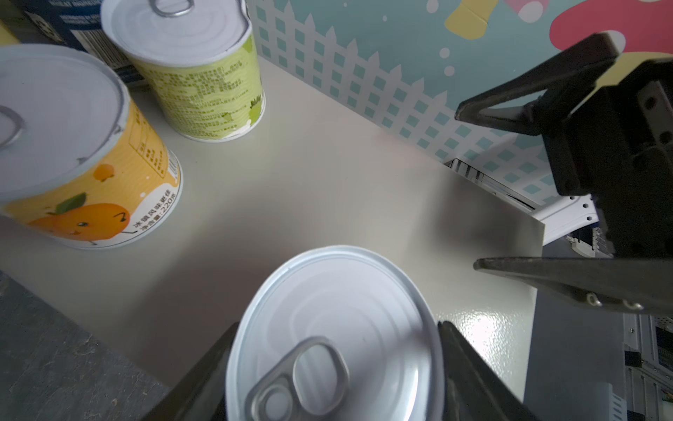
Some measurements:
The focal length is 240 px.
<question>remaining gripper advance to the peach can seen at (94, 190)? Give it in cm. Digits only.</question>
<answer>3.2</answer>
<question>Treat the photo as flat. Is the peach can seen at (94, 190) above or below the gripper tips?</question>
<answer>above</answer>
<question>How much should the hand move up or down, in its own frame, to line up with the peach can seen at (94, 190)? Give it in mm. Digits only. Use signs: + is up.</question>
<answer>47</answer>
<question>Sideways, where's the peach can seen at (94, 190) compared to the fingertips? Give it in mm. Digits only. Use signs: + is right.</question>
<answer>-105</answer>
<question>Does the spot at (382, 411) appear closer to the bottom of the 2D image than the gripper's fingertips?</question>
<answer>yes</answer>
